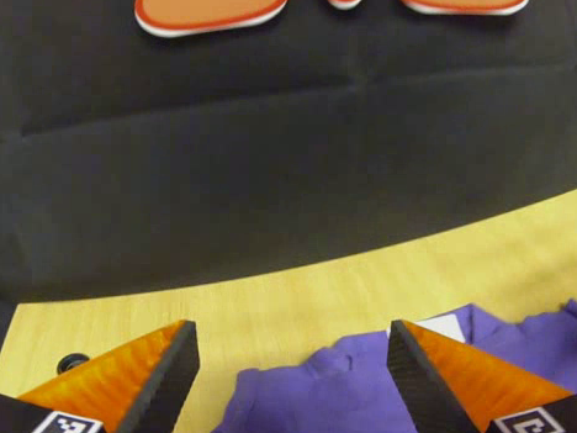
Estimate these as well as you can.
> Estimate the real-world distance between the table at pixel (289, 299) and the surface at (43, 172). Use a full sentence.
From the table at pixel (289, 299) to the surface at (43, 172) it is 0.361 m.
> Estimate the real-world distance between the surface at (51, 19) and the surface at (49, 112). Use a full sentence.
From the surface at (51, 19) to the surface at (49, 112) it is 0.100 m.
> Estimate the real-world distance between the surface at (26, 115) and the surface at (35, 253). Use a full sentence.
From the surface at (26, 115) to the surface at (35, 253) it is 0.224 m.
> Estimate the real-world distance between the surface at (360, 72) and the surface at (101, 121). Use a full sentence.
From the surface at (360, 72) to the surface at (101, 121) it is 0.243 m.
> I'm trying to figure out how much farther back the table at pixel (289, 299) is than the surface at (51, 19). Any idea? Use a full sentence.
The front-to-back separation from the surface at (51, 19) back to the table at pixel (289, 299) is 0.298 m.
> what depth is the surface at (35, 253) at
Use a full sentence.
The surface at (35, 253) lies at roughly 0.431 m from the camera.
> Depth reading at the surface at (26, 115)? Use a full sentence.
From the lens, the surface at (26, 115) is about 0.298 m away.
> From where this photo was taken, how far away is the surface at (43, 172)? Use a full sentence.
The surface at (43, 172) appears at a camera distance of 0.347 m.
